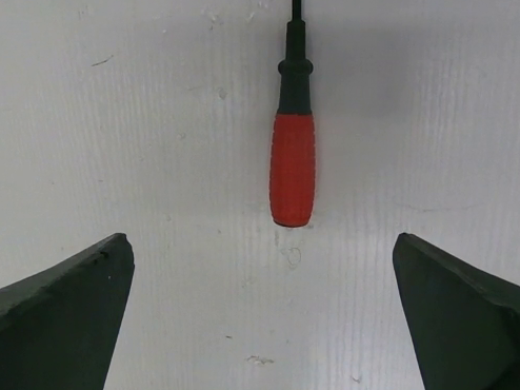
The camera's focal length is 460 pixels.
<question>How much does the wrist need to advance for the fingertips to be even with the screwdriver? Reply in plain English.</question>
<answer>Around 0.069 m forward.</answer>
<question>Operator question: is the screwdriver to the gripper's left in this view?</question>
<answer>No</answer>
